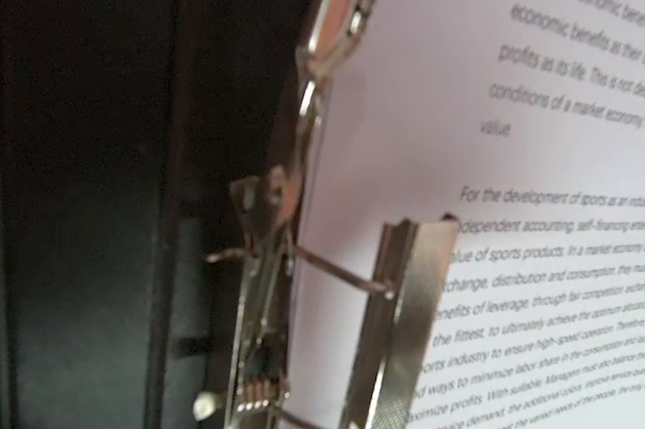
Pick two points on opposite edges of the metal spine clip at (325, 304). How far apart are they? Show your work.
Actual span ≈ 3.1 cm
Endpoints: (233, 280), (430, 333)
Apparent span = √((430 - 233)² + (333 - 280)²) = 204 px
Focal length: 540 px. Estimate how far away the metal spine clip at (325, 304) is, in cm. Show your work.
Distance from the camera = focal length · actual span / apparent span = 540 · 3.1 / 204 = 8.2 cm
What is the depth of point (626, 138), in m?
0.130
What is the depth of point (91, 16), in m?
0.064
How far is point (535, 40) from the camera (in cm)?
10.1
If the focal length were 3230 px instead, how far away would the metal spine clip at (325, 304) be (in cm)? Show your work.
Distance from the camera = focal length · actual span / apparent span = 3230 · 3.1 / 204 = 49.1 cm
